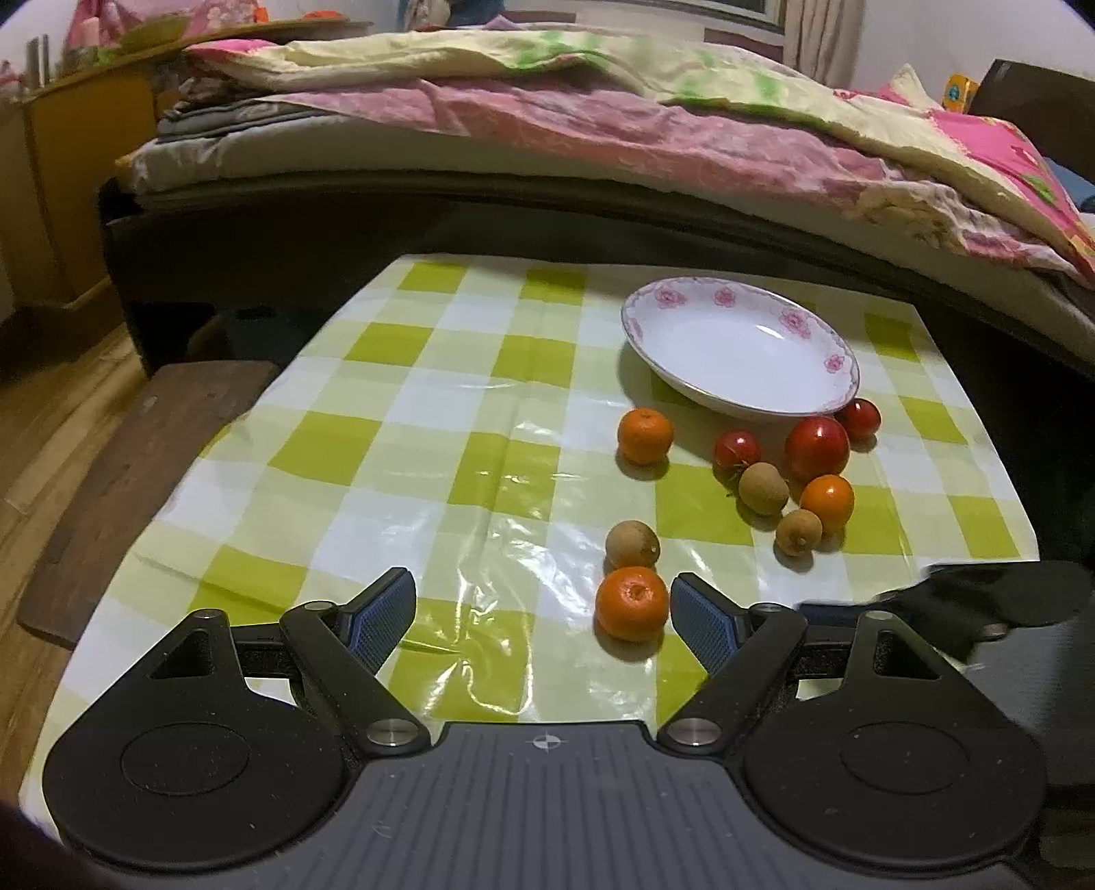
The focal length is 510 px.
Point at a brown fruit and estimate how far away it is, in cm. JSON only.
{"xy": [632, 543], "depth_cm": 22.9}
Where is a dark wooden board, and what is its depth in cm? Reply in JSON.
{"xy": [137, 466], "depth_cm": 28.6}
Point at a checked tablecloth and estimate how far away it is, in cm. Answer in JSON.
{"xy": [425, 439], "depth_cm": 29.5}
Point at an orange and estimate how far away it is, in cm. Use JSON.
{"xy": [827, 502], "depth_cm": 24.9}
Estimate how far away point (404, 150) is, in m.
0.423
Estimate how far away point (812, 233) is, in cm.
40.4
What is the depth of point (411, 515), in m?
0.255
